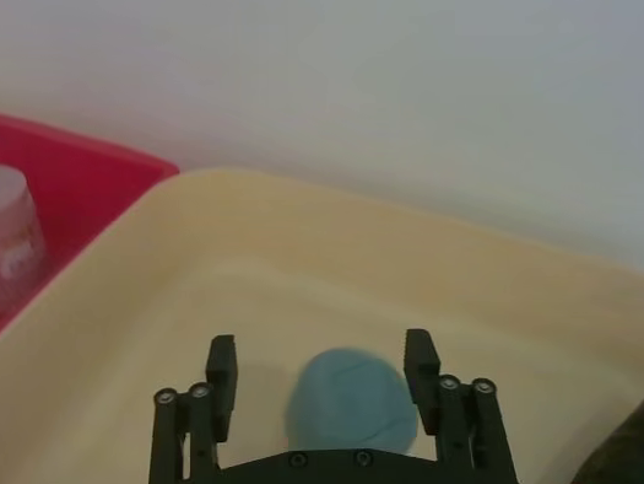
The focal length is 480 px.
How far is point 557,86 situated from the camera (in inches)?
11.56

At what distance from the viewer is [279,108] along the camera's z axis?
13.99 inches

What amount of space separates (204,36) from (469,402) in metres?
0.293

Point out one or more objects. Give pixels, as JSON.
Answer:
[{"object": "blue-lidded jar", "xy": [353, 403]}]

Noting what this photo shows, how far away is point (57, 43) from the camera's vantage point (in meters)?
0.364

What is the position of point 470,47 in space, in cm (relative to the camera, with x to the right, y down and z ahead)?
(8.9, -11.7, 29.2)

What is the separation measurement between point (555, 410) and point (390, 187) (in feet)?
0.616

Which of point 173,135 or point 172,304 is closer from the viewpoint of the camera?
point 172,304

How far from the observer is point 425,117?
0.330m

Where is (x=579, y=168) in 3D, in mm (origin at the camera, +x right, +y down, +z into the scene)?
(170, -48, 325)

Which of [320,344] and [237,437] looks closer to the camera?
[237,437]

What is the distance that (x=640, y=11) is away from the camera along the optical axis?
0.258 metres

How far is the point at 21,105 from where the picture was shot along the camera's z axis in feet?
1.359

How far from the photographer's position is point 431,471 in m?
0.107

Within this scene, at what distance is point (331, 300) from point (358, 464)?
0.792ft

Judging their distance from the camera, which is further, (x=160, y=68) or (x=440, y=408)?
(x=160, y=68)

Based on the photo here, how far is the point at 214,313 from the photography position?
0.328 metres

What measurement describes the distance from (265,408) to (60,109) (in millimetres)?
315
